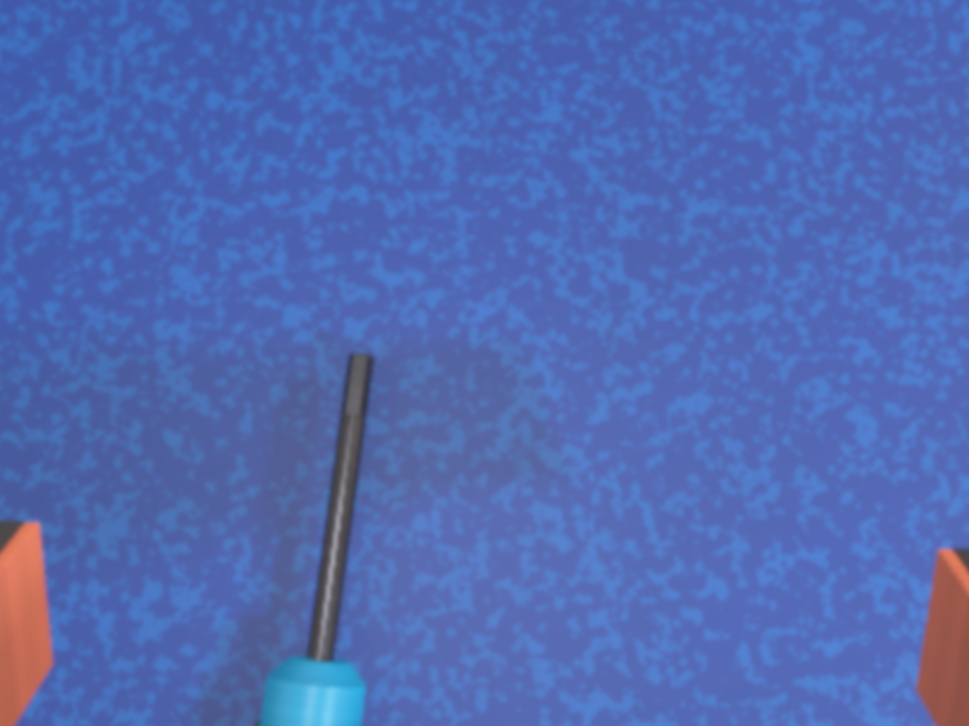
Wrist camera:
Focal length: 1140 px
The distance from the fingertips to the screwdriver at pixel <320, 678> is 51 mm.
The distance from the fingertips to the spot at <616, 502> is 63 mm.
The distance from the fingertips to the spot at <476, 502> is 59 mm.
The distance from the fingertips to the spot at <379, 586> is 60 mm.
